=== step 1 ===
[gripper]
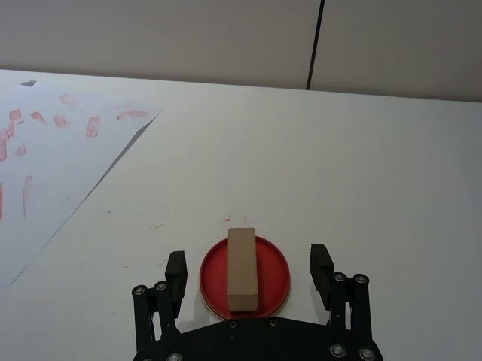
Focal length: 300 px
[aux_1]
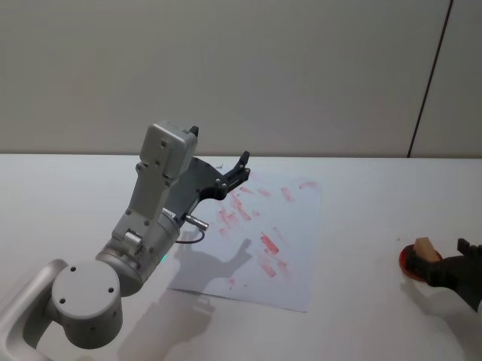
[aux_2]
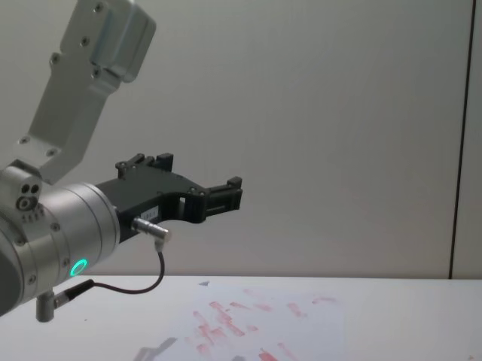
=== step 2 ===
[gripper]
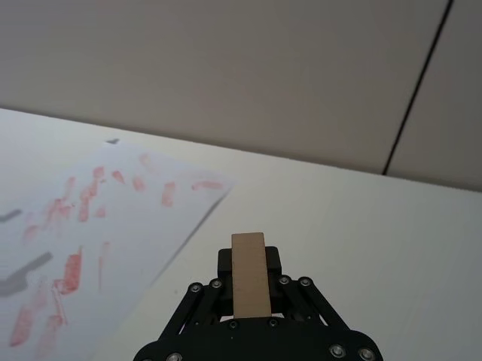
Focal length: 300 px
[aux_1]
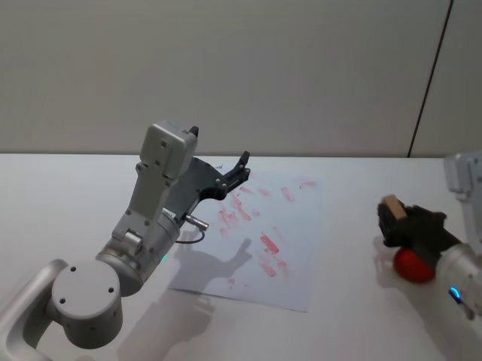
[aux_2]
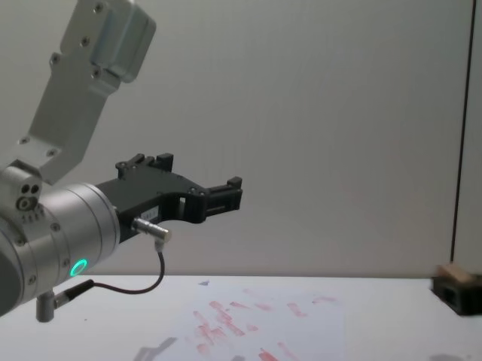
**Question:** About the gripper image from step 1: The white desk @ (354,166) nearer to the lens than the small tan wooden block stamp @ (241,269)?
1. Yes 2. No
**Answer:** 2.

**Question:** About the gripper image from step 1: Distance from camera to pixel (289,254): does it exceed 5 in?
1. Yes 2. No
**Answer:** 1.

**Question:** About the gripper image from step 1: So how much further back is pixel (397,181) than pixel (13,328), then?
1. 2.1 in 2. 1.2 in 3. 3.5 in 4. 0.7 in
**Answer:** 3.

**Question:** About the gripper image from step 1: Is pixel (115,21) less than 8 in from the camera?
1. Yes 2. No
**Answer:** 2.

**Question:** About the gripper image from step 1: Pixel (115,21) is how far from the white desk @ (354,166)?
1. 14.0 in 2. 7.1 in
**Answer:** 1.

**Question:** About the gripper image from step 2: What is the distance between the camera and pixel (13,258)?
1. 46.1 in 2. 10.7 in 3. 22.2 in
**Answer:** 2.

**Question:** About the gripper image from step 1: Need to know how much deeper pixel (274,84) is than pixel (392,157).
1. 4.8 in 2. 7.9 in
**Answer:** 1.

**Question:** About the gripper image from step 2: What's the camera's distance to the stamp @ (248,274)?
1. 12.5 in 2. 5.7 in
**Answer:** 2.

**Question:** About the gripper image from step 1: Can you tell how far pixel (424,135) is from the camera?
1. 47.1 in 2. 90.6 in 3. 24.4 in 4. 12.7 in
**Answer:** 4.

